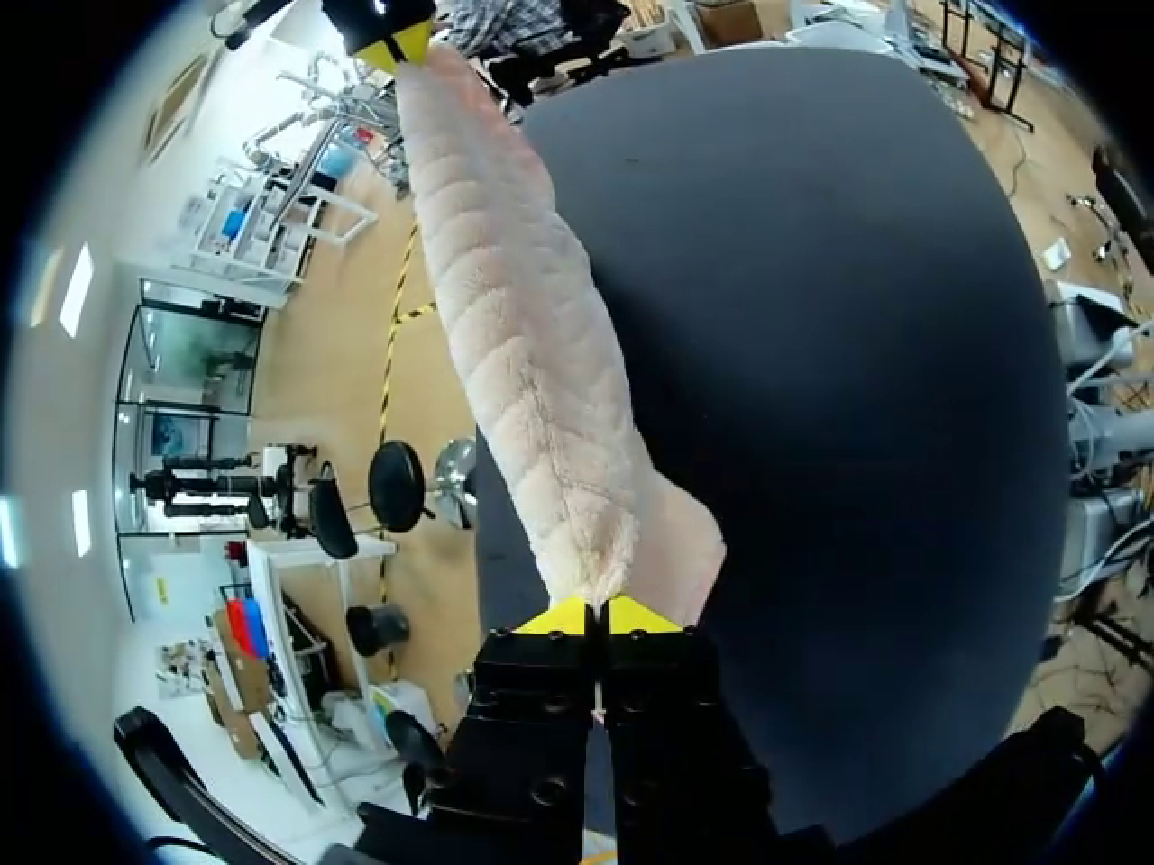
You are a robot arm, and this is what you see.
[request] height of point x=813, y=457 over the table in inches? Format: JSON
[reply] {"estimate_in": 0.0}
